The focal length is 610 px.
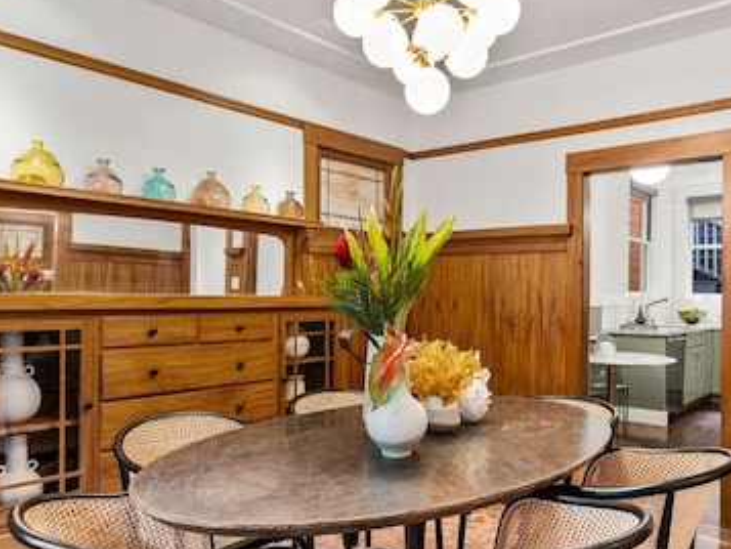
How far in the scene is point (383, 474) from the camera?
158 cm

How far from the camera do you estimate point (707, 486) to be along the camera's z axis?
1.58 metres

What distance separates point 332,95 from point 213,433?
2776 millimetres

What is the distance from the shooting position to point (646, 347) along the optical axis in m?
5.85

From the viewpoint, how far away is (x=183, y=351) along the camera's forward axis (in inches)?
119

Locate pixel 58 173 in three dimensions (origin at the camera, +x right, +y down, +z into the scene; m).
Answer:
(-1.37, -0.45, 2.93)

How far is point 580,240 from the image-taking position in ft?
13.2

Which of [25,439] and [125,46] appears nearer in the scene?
[25,439]

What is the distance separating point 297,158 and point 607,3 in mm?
2083

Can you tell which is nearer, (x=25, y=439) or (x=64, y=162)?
(x=25, y=439)

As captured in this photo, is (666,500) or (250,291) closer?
(666,500)

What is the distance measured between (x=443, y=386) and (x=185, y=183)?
2.22m

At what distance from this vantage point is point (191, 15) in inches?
144

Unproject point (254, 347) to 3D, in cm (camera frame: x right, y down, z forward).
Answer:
(-58, 39, 331)

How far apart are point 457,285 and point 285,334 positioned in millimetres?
1685

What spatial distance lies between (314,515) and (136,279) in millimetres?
2376

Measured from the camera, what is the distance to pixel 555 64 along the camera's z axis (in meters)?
4.09

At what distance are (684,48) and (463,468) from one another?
3200 millimetres

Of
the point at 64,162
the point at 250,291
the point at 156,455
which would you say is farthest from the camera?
the point at 250,291

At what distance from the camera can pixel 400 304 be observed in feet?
6.13

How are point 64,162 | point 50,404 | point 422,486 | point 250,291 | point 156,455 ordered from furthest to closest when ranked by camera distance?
point 250,291 → point 64,162 → point 50,404 → point 156,455 → point 422,486

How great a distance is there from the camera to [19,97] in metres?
3.04

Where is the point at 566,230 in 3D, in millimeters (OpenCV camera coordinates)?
(1374, -295, 4067)
